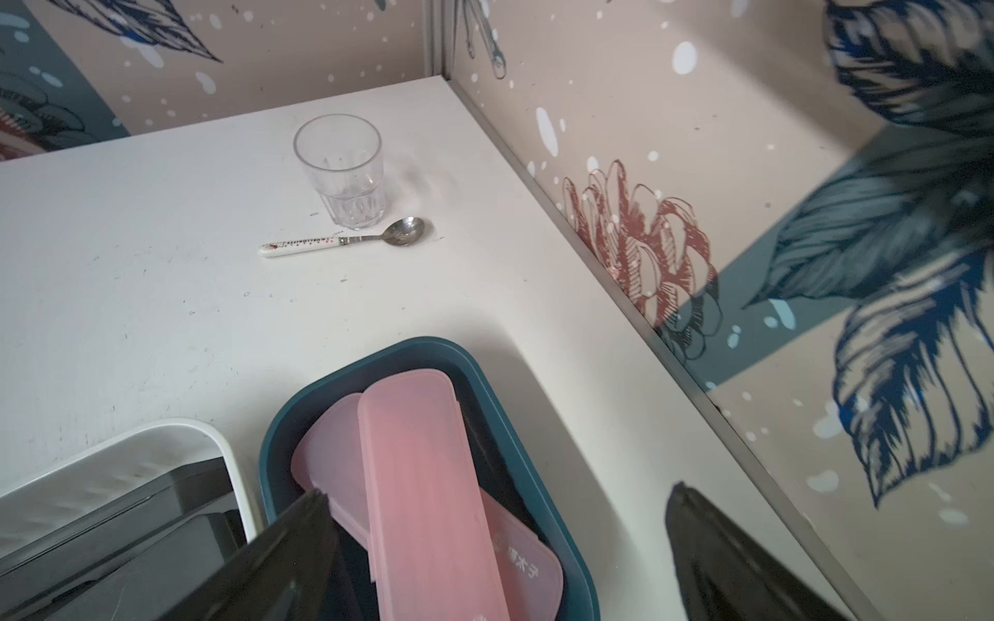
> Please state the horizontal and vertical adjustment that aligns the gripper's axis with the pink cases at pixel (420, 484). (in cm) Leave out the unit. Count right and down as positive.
[-5.7, 13.1]
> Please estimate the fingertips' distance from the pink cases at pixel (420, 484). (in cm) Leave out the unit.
18.0
